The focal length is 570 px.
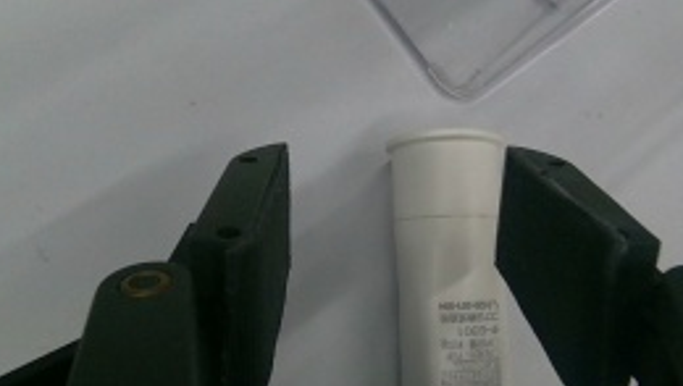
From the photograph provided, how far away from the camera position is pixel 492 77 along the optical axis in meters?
0.150

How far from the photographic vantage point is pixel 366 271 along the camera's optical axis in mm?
137

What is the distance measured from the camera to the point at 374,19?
14.8cm

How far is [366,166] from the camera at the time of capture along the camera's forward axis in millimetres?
141

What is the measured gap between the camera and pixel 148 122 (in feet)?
0.441

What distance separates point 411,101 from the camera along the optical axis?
0.146 meters

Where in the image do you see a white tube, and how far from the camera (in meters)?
(453, 305), 0.130 meters

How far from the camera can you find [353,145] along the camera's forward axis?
0.141 m

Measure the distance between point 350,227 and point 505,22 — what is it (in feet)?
0.233

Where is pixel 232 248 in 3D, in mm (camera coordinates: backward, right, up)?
(-73, -14, -7)

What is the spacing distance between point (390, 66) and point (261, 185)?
0.071 meters

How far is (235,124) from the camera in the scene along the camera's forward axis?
13.8cm

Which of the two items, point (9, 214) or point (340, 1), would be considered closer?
point (9, 214)

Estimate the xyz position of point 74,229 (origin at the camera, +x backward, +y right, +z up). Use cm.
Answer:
(-12.8, -5.9, -0.8)

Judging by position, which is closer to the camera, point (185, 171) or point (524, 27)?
point (185, 171)

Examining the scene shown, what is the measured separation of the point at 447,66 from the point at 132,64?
0.078 meters

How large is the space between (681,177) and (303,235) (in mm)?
107
